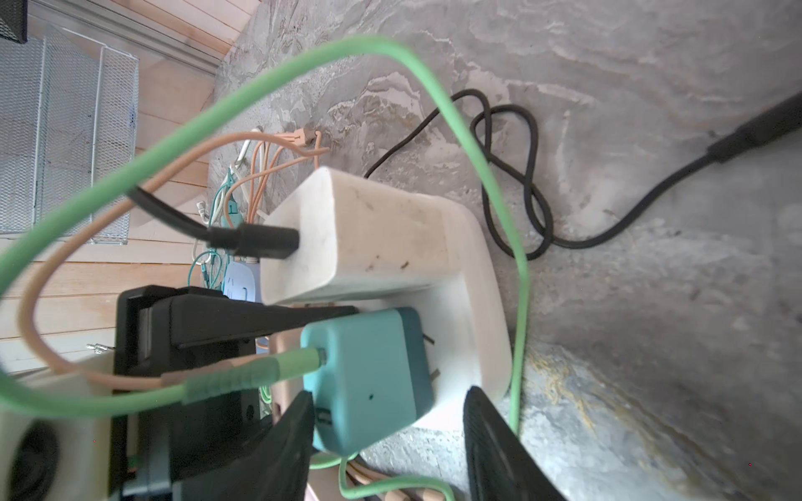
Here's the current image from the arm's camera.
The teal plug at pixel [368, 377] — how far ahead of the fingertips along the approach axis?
The teal plug at pixel [368, 377] is 0.3 in ahead.

